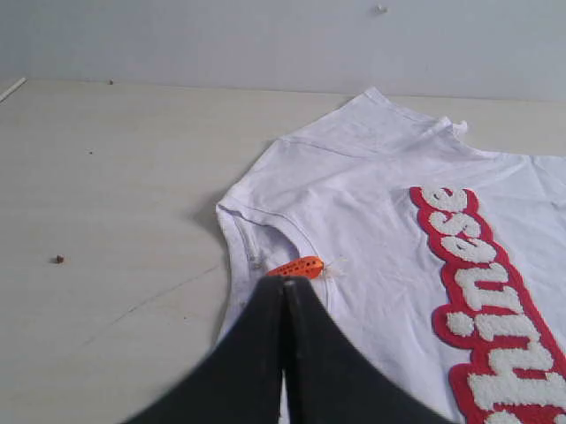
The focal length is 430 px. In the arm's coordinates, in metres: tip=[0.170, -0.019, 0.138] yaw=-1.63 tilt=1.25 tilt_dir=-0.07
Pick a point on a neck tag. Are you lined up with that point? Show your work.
Neck tag: pixel (297, 266)
Where the gripper would land if it went straight down: below the picture
Offset right in the picture ~ 0.020 m
Offset up in the picture ~ 0.157 m
Picture right, in the arm's axes = (cos(yaw), sin(yaw)) = (cos(-1.63), sin(-1.63)) = (-0.059, -0.998)
Picture up, in the arm's axes = (-sin(yaw), cos(yaw)) = (0.998, -0.059)
Move = offset right * picture right + offset up * picture up = 0.020 * (-0.059, -0.998) + 0.157 * (0.998, -0.059) = (0.156, -0.029) m
New position = tip + move = (0.170, -0.019) + (0.156, -0.029) = (0.326, -0.048) m
Distance to move = sqrt(0.156**2 + (-0.029)**2) = 0.159 m
Lined up (within 0.02 m)? 0.159 >= 0.02, so no
